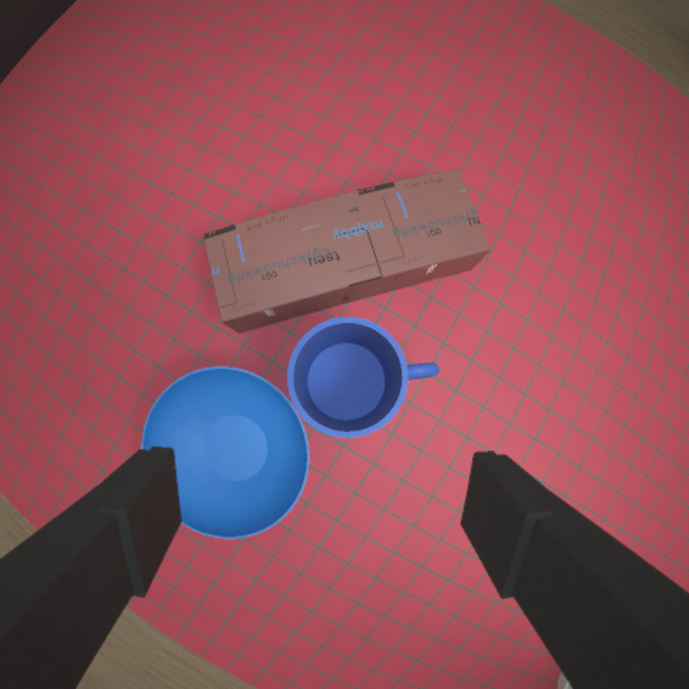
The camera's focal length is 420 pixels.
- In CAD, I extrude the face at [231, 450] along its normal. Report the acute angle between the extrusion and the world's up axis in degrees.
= 0
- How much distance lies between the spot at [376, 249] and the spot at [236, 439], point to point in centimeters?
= 20.3
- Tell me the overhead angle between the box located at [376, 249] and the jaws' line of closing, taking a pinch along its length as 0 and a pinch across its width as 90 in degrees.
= 16
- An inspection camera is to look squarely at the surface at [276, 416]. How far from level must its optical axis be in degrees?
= 50
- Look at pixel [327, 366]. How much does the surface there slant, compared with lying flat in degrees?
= 0
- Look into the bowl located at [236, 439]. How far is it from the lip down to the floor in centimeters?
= 4.5
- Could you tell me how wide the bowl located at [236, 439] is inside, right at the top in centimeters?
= 13.7
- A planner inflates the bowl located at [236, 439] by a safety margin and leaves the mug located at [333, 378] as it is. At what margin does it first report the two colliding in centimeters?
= 0.6
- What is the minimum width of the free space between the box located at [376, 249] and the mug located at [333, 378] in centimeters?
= 2.8
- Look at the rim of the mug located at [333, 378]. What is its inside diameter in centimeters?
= 7.1
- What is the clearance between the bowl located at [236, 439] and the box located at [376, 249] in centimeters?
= 3.3
